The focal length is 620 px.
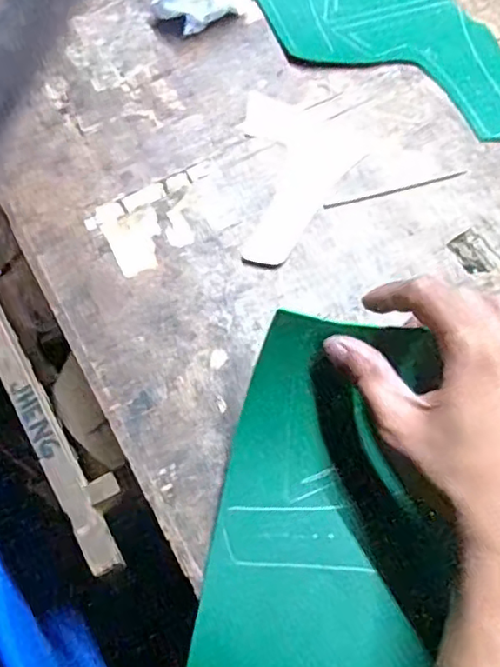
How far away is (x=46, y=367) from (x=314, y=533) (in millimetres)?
225

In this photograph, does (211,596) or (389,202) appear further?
(389,202)

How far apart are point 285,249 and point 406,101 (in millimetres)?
159

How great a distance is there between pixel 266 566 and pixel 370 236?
221mm

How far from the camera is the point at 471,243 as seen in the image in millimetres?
418

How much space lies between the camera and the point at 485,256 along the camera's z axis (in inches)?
16.31

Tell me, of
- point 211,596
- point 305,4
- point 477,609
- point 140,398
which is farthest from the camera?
point 305,4

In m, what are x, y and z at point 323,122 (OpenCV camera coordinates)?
(0.054, -0.157, 0.461)

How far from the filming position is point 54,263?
1.354 ft

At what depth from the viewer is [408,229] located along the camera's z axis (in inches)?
16.59

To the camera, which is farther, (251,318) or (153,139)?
(153,139)

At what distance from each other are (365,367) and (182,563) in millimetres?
142

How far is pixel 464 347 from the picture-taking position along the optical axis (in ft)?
0.945

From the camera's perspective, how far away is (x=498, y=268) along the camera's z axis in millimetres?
408

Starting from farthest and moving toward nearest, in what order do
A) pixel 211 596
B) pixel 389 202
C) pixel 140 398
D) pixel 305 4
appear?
pixel 305 4 > pixel 389 202 > pixel 140 398 > pixel 211 596

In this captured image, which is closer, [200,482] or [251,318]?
[200,482]

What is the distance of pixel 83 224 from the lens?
423 millimetres

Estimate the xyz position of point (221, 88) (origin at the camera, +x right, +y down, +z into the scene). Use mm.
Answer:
(-22, -188, 475)

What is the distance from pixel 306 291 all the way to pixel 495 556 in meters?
0.196

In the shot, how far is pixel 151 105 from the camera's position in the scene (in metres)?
0.469

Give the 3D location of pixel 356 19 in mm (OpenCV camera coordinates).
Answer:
(86, -254, 503)

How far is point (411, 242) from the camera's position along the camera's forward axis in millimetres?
417

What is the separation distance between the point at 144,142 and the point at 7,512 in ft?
0.976
